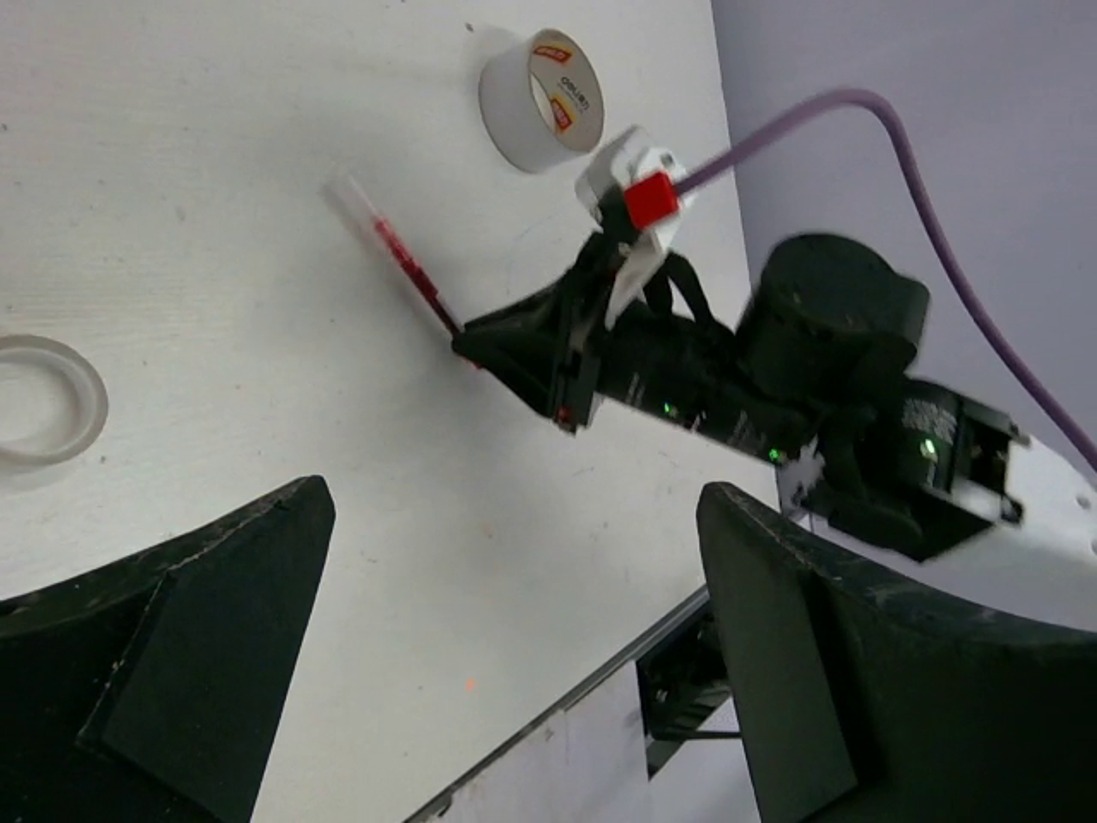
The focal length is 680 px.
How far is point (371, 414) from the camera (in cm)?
38.7
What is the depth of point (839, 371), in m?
0.28
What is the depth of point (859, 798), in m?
0.08
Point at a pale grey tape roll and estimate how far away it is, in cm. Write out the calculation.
Position in the image: (527, 95)
Endpoints: (513, 47), (569, 159)
Apparent span = sqrt((569 - 513)^2 + (159 - 47)^2) = 125 px
True span ≈ 8.0 cm
Distance from the camera = focal length * true span / apparent span = 680 * 8.0 / 125 = 43.5 cm
